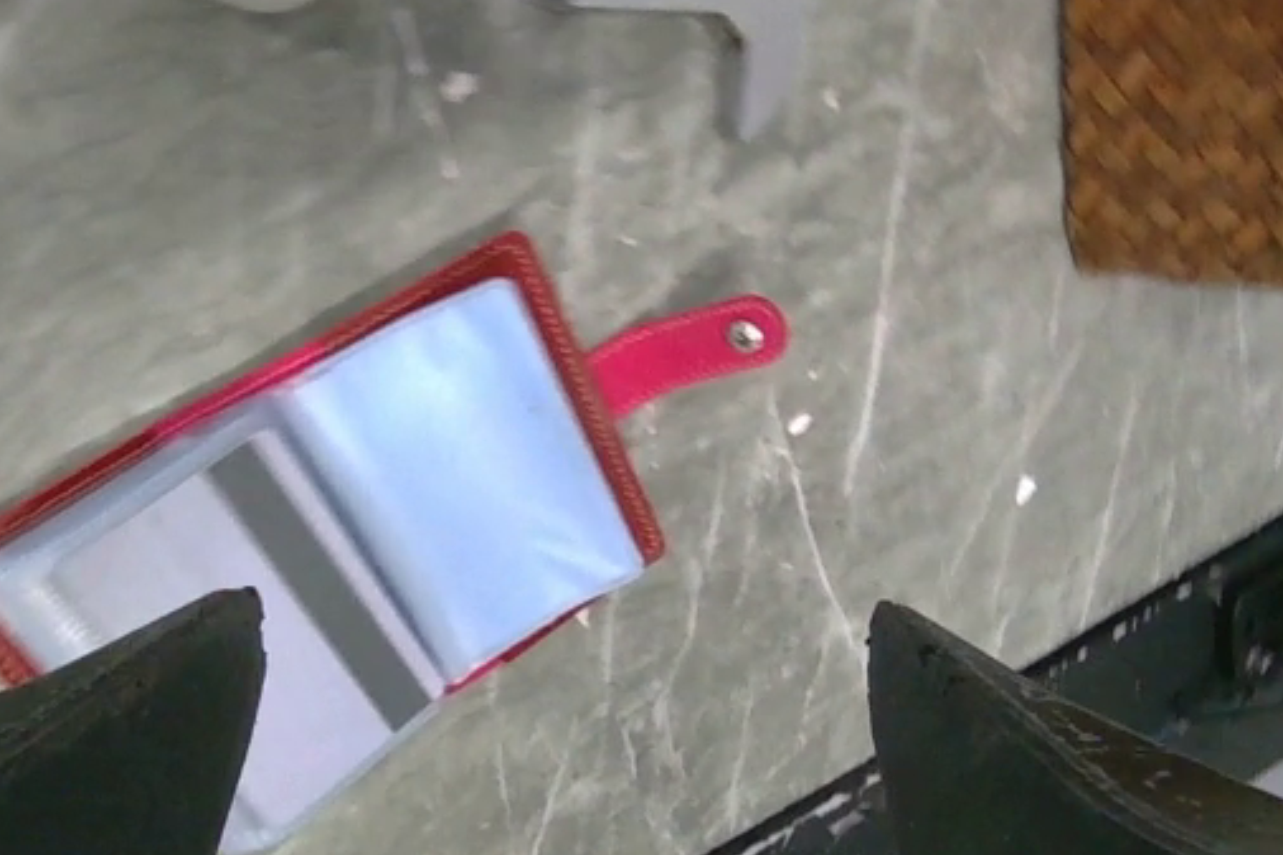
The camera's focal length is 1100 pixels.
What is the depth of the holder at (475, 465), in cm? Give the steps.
Physical span ≈ 10.3 cm
Edge pixels: (278, 348), (509, 660)
Span in the image = sqrt((509 - 278)^2 + (660 - 348)^2) = 388 px
Depth = focal length * physical span / span in the image = 1100 * 10.3 / 388 = 29.2 cm
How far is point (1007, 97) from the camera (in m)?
0.339
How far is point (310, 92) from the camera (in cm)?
24.9
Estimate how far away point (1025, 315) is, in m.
0.368
